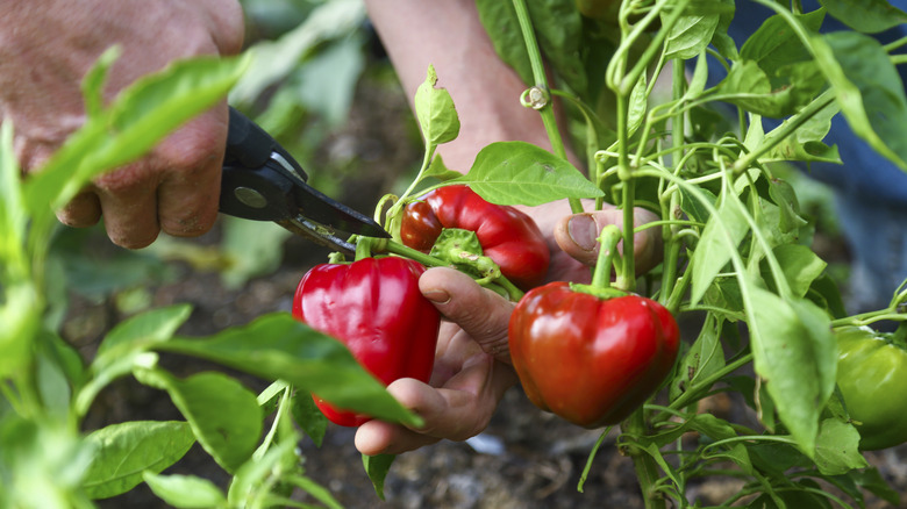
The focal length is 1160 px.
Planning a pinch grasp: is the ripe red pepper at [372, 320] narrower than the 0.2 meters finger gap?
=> yes
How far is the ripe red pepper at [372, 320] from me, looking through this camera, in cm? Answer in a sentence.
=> The camera is separated from the ripe red pepper at [372, 320] by 54.1 centimeters.
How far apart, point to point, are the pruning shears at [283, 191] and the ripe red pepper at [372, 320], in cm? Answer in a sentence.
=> Going straight from the pruning shears at [283, 191] to the ripe red pepper at [372, 320] covers 8.7 centimeters.
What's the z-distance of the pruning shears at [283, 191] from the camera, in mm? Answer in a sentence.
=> The pruning shears at [283, 191] lies at roughly 579 millimeters from the camera.
